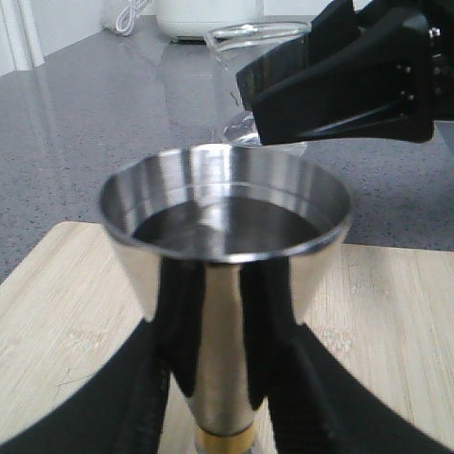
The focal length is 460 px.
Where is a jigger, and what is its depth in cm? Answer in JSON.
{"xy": [227, 234], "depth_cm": 10.5}
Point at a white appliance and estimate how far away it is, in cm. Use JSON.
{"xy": [185, 19], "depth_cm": 89.2}
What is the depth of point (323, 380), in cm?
8.2
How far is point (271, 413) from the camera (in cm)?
10.8
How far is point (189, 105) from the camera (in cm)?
60.1
